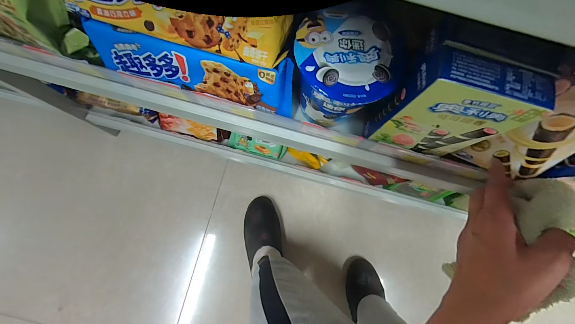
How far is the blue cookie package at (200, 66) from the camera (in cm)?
27.4
